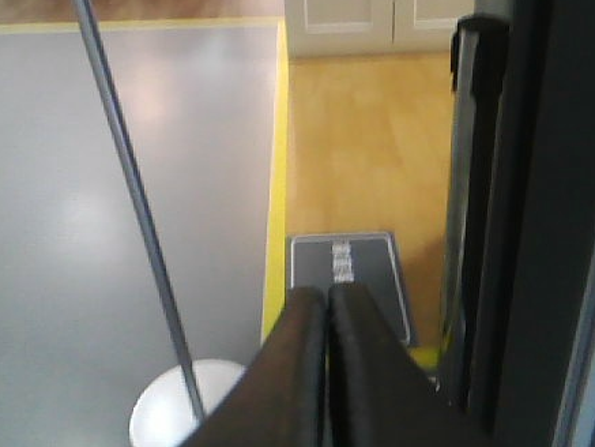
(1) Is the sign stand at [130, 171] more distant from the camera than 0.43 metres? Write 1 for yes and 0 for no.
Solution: 1
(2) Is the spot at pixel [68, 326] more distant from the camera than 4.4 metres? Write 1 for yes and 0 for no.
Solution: 0
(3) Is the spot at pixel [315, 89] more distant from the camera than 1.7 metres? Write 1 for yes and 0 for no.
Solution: 1
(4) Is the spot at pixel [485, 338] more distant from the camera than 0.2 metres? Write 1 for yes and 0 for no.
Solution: 1
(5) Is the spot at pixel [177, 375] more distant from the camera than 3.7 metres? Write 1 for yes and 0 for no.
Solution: 0
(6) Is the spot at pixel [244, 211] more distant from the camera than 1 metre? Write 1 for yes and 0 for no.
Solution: 1
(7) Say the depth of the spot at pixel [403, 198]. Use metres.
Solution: 2.12 metres
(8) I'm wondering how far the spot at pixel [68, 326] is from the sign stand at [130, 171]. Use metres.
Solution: 0.83 metres
